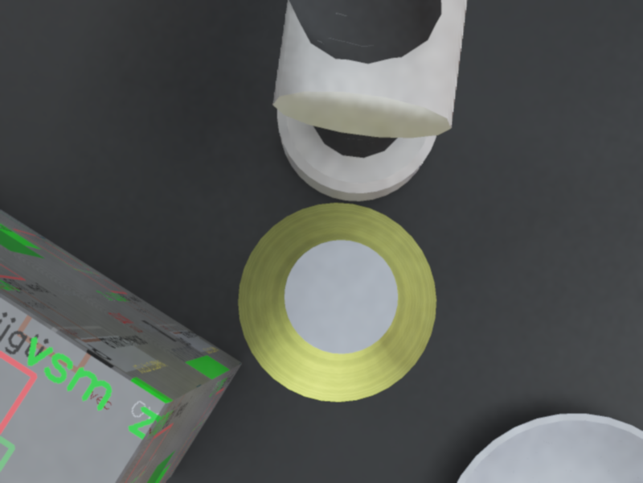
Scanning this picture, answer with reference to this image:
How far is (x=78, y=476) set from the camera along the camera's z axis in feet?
0.732

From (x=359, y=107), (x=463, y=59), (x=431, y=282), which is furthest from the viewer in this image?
(x=463, y=59)

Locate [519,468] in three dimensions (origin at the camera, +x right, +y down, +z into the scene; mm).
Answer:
(92, 105, 421)

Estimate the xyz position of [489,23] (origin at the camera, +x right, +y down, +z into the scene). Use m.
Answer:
(0.083, -0.107, 0.446)

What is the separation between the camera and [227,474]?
42.7 centimetres

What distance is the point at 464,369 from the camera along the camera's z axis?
0.431 meters

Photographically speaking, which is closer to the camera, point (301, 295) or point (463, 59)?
point (301, 295)

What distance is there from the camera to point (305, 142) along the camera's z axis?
405mm

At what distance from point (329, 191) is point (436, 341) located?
0.290ft

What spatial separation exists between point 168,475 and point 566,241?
216 millimetres

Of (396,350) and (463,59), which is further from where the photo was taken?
(463,59)

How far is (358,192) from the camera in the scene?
1.336 ft

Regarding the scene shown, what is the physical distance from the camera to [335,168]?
40.4 cm

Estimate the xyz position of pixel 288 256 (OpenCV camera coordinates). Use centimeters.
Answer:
(-1.0, 0.5, 27.5)

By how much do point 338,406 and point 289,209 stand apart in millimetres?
97

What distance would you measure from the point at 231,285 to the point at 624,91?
0.700 ft

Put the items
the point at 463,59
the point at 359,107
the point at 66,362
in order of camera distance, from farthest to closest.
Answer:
the point at 463,59 > the point at 359,107 > the point at 66,362

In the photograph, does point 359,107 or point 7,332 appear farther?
point 359,107

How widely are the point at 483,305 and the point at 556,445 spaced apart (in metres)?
0.072

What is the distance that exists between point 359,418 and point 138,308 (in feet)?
0.390

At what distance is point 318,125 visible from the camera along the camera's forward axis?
305mm

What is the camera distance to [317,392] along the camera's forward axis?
0.291 metres

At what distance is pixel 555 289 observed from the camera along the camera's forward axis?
1.426 ft
